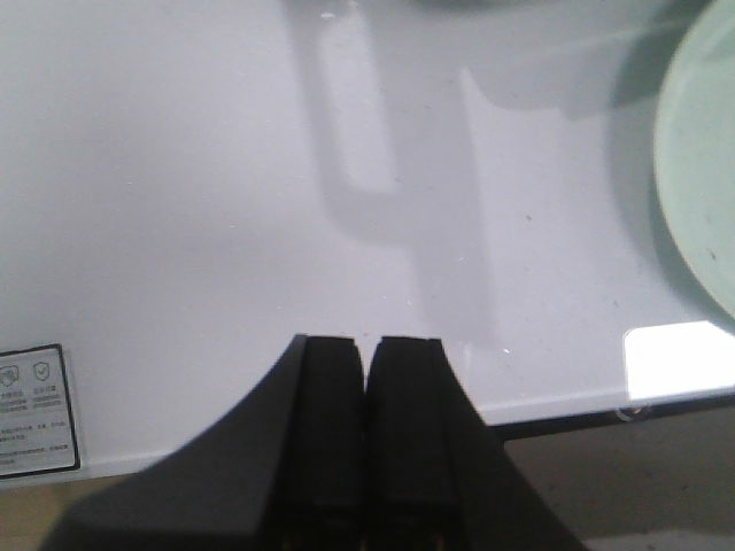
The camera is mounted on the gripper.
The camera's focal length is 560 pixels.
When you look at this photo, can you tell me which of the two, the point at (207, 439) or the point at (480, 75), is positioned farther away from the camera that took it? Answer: I'd go with the point at (480, 75).
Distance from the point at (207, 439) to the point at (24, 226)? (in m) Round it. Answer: 0.30m
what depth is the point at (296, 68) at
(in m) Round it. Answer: 0.30m or so.
